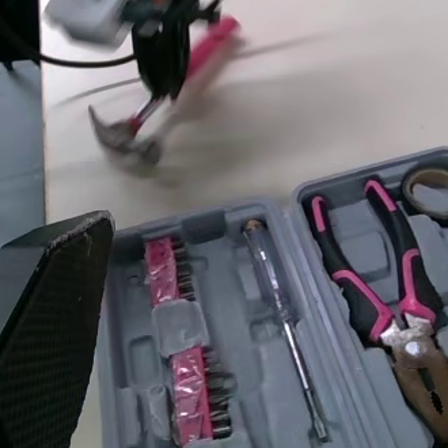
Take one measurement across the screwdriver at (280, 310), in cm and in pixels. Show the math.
Physical span ≈ 13.3 cm
Edge pixels: (252, 221), (323, 441)
Apparent span = √((323 - 252)² + (441 - 221)²) = 231 px
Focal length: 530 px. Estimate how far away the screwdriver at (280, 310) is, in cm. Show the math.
Distance = focal length · physical span / apparent span = 530 · 13.3 / 231 = 30.5 cm
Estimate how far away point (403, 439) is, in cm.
24.4
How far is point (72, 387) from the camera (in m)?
0.077
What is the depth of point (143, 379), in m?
0.281
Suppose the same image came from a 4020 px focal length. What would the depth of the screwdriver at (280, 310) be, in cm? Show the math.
Distance = focal length · physical span / apparent span = 4020 · 13.3 / 231 = 231.5 cm
